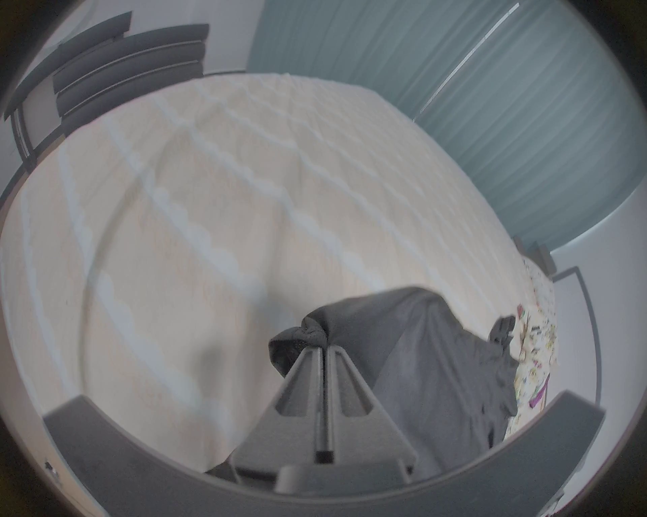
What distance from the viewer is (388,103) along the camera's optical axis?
29.01 inches

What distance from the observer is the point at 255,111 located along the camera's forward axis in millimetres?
201

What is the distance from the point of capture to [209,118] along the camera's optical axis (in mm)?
159

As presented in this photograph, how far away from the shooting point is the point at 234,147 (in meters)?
0.157

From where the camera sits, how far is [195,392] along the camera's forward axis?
2.87 inches

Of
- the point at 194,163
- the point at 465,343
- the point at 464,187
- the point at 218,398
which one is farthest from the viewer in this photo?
the point at 464,187

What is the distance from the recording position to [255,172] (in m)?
0.155

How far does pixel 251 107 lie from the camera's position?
202 mm

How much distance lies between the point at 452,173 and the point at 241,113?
0.727 m

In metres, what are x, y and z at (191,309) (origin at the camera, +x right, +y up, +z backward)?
(-0.082, -0.032, -0.092)

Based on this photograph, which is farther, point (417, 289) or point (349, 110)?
point (349, 110)

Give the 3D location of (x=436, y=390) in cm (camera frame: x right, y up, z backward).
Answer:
(11.6, -13.4, -13.1)

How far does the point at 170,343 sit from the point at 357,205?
207 millimetres

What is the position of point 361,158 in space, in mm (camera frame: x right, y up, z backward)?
(61, 156, -248)

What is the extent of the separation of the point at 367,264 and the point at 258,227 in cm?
10.3

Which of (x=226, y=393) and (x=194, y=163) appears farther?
(x=194, y=163)

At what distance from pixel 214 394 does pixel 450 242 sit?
364mm

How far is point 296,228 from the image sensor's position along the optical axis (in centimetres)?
14.7

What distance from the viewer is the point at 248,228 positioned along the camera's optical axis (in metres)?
0.129

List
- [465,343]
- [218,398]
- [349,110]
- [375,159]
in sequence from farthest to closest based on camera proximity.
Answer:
[349,110], [375,159], [465,343], [218,398]

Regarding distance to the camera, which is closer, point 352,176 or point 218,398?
point 218,398

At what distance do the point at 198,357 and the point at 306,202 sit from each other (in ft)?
0.500

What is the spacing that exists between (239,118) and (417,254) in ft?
0.966
